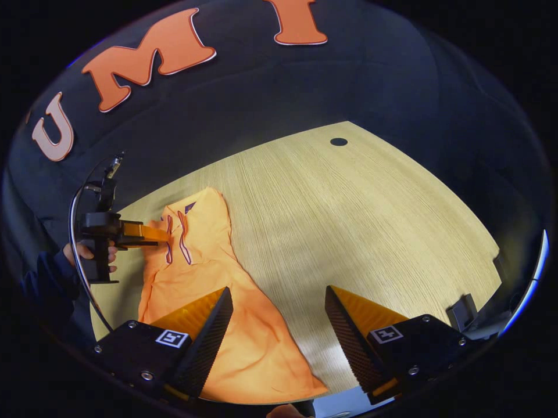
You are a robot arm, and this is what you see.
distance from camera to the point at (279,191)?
0.412 m.
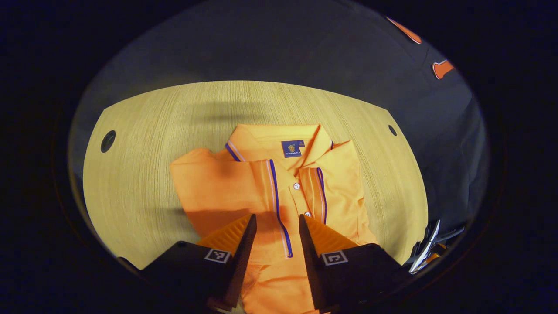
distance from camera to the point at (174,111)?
0.183 m.
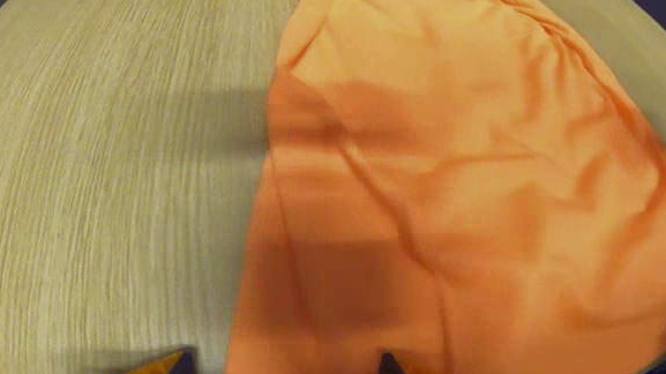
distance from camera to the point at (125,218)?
0.161 m.
